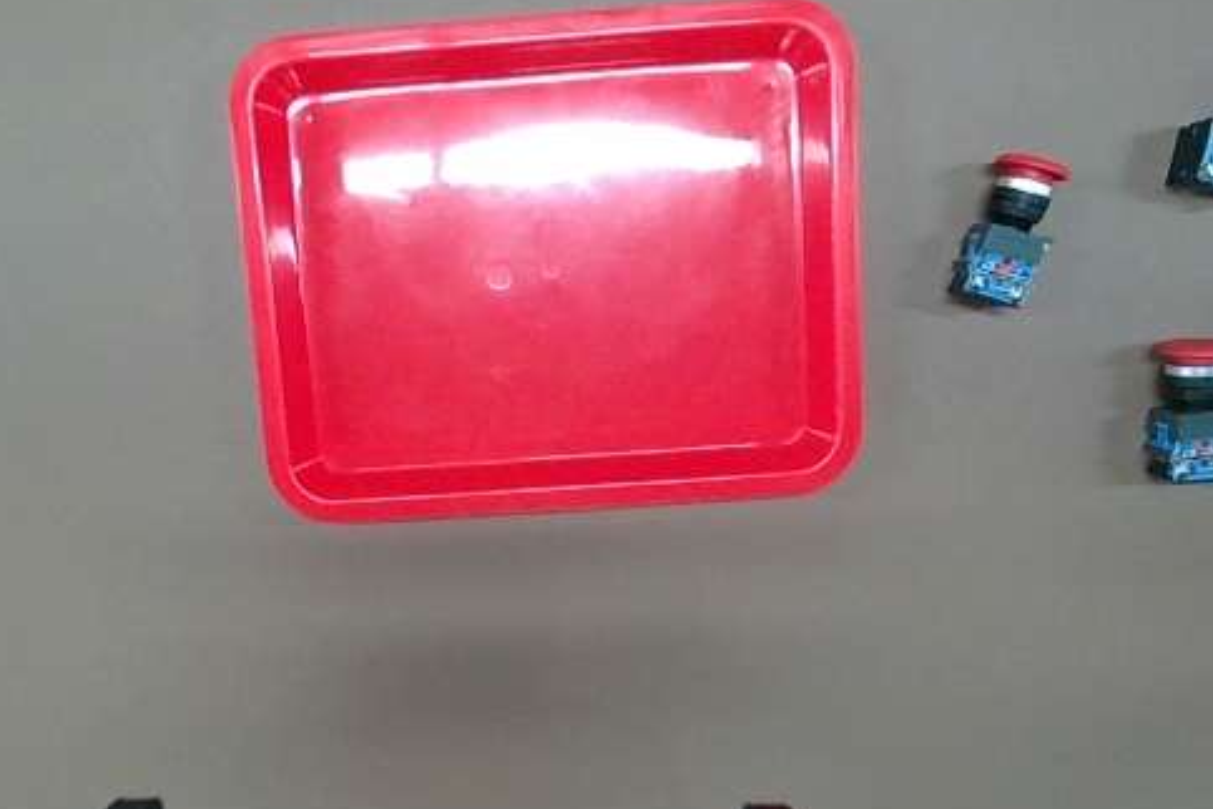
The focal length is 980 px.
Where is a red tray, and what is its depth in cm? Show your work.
Pixel: (548, 257)
Opposite edges: (250, 283), (856, 243)
Size in pixels = √((856 − 250)² + (283 − 243)²) = 607 px
Actual size ≈ 32.9 cm
Distance = focal length × actual size / size in pixels = 980 × 32.9 / 607 = 53.1 cm
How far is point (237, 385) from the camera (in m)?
0.567
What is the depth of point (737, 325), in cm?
55.7
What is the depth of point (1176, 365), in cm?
53.9
